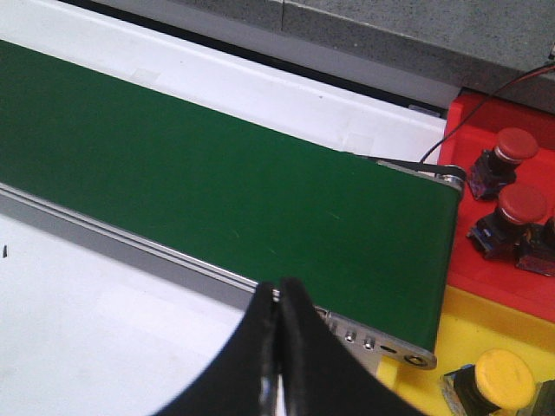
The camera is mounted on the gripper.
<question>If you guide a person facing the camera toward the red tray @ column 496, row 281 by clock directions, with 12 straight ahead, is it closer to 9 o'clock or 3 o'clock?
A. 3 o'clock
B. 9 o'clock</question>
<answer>B</answer>
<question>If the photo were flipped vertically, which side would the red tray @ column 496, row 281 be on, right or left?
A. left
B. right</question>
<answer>B</answer>
